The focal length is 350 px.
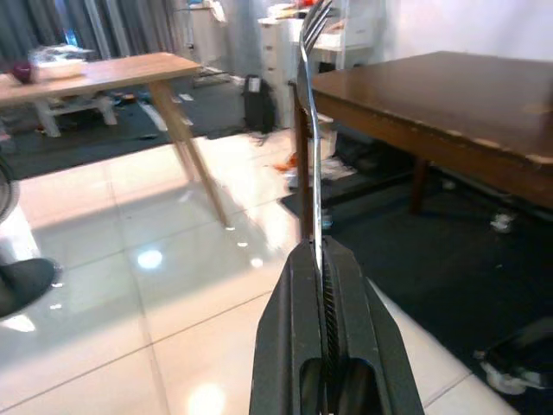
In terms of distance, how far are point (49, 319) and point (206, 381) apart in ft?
2.004

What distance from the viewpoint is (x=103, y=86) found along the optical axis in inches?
42.36

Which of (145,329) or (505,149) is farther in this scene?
(145,329)

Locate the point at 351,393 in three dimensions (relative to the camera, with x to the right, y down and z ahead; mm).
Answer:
(15, 37, 68)

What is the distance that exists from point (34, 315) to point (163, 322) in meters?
0.458

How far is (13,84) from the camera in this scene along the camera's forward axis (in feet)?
3.915

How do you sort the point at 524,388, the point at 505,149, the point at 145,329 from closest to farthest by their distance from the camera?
the point at 505,149, the point at 524,388, the point at 145,329

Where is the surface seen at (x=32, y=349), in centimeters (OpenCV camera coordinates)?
(-72.9, 43.9, 103.8)

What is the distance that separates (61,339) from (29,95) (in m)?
0.735

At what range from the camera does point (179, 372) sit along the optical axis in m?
0.939

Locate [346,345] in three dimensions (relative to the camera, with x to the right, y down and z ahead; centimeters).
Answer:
(1.4, 2.8, 6.8)

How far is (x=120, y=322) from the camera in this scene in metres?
1.101

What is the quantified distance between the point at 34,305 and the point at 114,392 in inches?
20.56

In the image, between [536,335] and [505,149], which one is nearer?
[505,149]

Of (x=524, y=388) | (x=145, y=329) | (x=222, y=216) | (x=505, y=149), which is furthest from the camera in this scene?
(x=222, y=216)

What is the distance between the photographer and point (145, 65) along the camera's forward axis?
1338 millimetres

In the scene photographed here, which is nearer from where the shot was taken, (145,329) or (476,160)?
(476,160)

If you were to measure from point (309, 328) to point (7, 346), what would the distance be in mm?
1349

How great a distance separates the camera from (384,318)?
77 millimetres

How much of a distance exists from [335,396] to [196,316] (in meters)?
1.112

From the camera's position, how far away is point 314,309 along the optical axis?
0.075 m

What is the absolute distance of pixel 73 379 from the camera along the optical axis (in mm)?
943

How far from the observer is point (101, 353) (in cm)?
100.8
